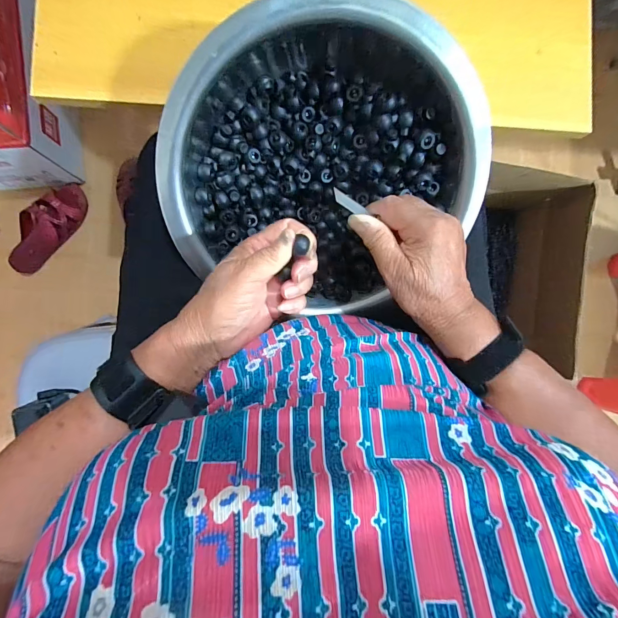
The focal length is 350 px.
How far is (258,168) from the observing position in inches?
13.64

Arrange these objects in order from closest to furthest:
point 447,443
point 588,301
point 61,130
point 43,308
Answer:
point 447,443, point 61,130, point 43,308, point 588,301

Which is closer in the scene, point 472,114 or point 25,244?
point 472,114

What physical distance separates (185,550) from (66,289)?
89.7 cm

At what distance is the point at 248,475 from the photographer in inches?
6.57

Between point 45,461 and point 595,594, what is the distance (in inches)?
11.58

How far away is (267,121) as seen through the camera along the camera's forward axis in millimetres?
332

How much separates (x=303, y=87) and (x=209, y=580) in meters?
0.368

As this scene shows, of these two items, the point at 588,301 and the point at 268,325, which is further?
the point at 588,301

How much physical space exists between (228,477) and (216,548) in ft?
0.093

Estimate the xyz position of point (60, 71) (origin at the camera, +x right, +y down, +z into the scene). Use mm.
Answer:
(-257, -246, 333)

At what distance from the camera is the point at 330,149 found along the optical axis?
34.4 centimetres

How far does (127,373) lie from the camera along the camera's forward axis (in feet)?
0.805

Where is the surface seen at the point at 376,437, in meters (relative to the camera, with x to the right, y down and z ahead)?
(0.036, 0.069, 0.193)

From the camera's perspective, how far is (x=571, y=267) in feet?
2.146

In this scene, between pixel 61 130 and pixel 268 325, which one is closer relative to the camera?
pixel 268 325

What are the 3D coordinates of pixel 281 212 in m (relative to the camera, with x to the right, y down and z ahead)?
(-0.031, -0.106, 0.367)

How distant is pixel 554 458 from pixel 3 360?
40.88 inches

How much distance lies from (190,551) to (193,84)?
0.304m

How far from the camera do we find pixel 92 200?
2.653 ft

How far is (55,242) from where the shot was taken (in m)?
0.780

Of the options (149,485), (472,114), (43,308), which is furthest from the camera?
(43,308)

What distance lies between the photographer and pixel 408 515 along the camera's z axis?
159mm
